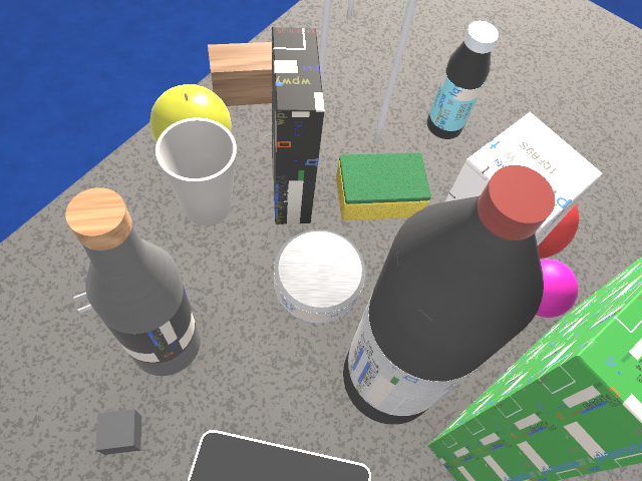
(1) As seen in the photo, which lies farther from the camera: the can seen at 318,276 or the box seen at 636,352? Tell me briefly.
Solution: The can, I'd say.
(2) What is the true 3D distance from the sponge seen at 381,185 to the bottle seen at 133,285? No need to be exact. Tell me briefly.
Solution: About 11 in apart.
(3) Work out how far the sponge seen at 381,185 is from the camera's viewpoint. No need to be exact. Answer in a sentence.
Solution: I'd say 22 in.
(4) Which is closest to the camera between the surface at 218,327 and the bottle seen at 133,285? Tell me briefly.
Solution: Should be the bottle seen at 133,285.
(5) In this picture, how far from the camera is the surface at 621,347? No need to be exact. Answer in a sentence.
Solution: Its depth is about 10 in.
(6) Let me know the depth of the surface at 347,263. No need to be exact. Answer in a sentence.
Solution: It's about 21 in away.
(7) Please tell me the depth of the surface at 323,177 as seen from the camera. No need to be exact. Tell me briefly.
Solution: About 24 in from the camera.
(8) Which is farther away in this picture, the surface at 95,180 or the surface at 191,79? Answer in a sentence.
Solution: The surface at 191,79 sits farther back.
